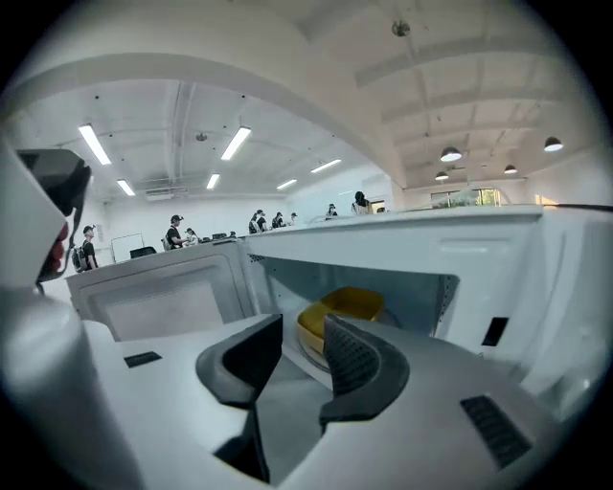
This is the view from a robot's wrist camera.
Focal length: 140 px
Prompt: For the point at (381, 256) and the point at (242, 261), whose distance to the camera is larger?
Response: point at (242, 261)

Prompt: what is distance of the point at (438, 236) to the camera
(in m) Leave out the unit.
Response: 0.067

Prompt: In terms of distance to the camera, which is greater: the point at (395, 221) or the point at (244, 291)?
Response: point at (244, 291)

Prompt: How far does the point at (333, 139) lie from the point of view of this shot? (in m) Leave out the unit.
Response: 4.263

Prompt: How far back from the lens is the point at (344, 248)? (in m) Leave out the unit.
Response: 0.113

